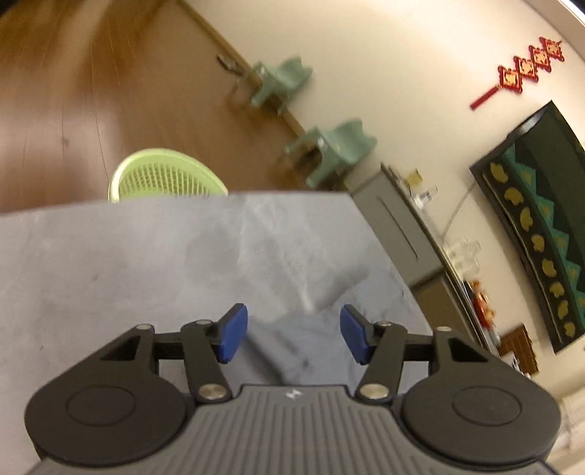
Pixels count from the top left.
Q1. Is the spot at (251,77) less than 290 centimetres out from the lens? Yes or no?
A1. Yes

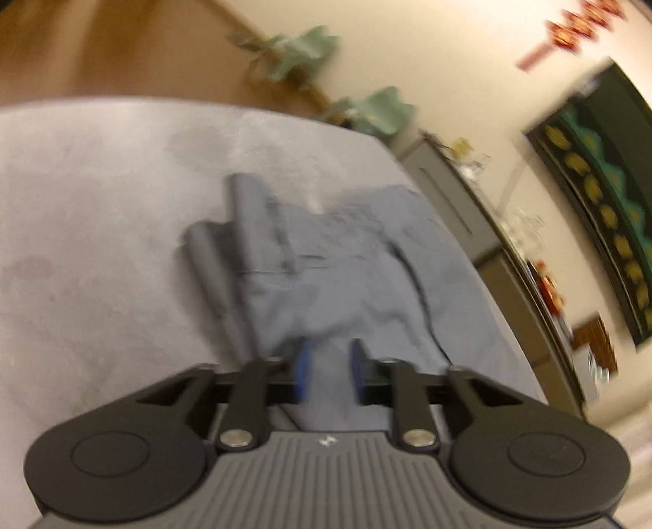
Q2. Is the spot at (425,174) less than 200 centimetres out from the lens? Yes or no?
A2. Yes

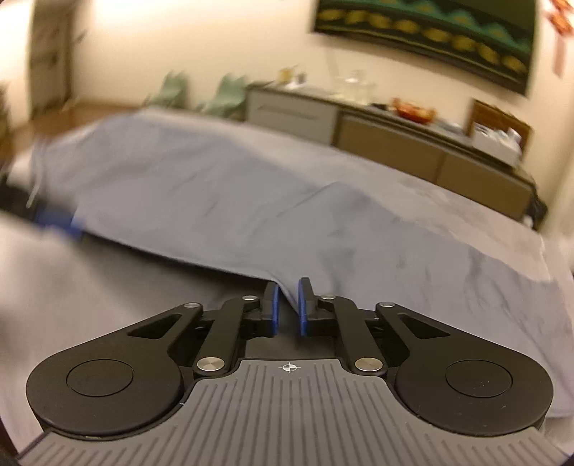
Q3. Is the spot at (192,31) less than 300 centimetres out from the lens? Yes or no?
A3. Yes

